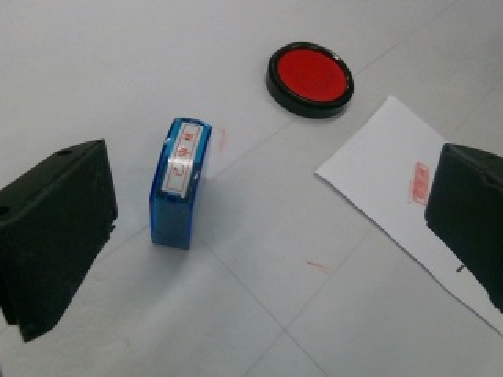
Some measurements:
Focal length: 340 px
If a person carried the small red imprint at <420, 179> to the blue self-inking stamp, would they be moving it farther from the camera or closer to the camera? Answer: Closer
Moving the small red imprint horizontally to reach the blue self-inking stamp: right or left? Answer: Left
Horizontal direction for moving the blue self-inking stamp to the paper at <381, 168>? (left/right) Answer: Right
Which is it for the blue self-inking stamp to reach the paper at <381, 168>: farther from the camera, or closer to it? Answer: Farther
